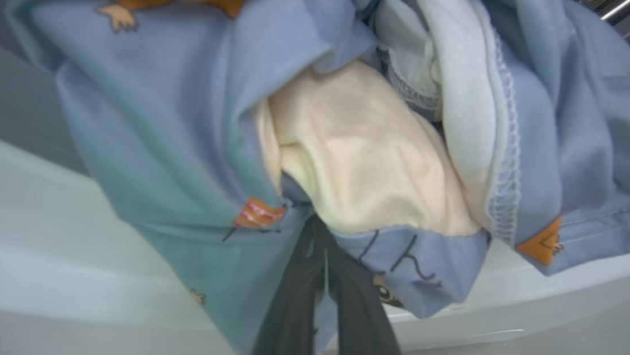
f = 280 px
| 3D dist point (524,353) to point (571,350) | 7.7 cm |
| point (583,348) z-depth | 35.4 cm |
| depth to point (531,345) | 35.1 cm |
